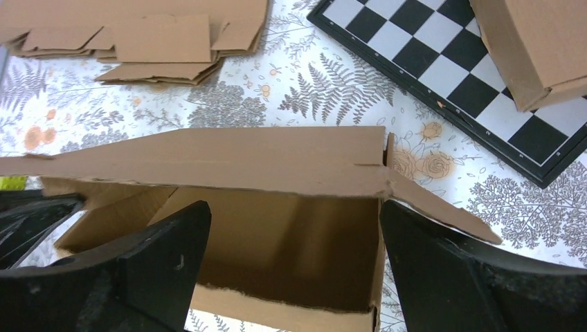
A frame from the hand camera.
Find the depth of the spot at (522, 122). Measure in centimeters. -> 28.4 centimeters
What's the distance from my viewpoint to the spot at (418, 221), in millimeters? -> 108 millimeters
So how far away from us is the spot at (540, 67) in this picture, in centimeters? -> 24.2 centimeters
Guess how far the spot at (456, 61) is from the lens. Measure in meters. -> 0.310 meters
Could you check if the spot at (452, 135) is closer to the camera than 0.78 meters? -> yes
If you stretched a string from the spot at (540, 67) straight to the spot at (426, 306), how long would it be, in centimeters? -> 24.8 centimeters
